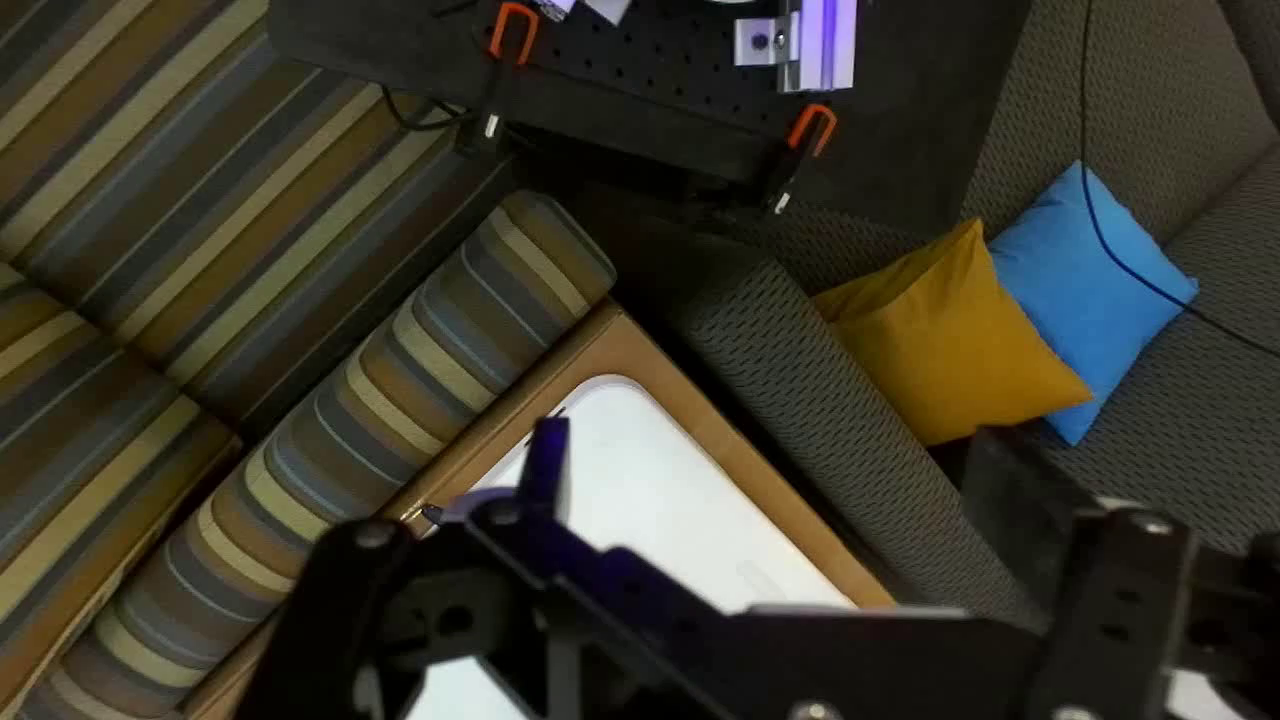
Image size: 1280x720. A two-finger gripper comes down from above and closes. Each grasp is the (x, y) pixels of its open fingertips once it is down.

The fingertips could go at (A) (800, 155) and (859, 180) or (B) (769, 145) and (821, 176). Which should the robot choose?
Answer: B

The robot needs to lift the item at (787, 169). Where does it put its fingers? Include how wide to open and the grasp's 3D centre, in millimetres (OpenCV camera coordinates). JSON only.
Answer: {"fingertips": [[772, 148], [817, 175]], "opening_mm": 48, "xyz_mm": [130, -171, 621]}

